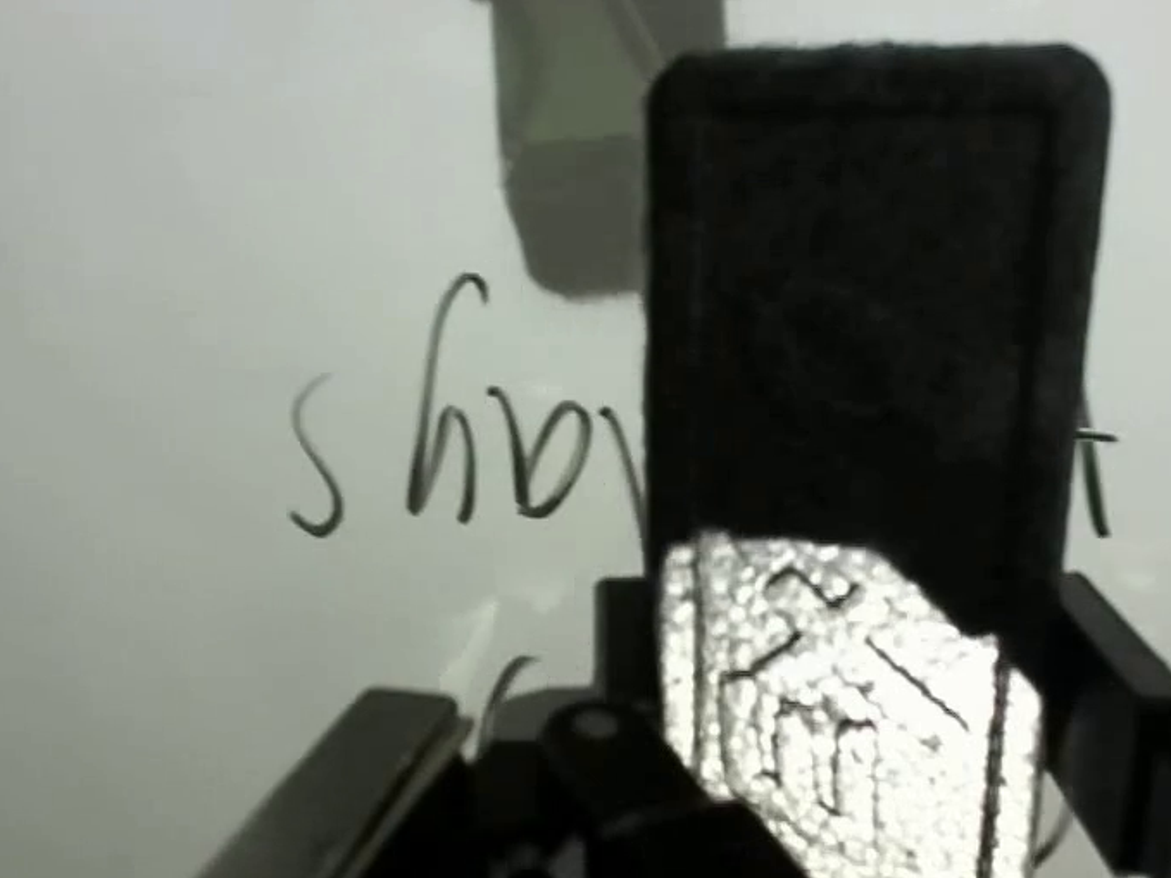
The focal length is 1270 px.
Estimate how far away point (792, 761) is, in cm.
15.2
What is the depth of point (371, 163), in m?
0.328
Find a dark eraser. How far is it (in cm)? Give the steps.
Position in the image: (873, 173)
Opposite edges: (873, 549), (879, 47)
Size in the image = sqrt((879 - 873)**2 + (549 - 47)**2) = 502 px
Physical size ~ 5.5 cm
Distance = focal length * physical size / size in the image = 1270 * 5.5 / 502 = 13.9 cm
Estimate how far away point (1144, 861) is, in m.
0.134
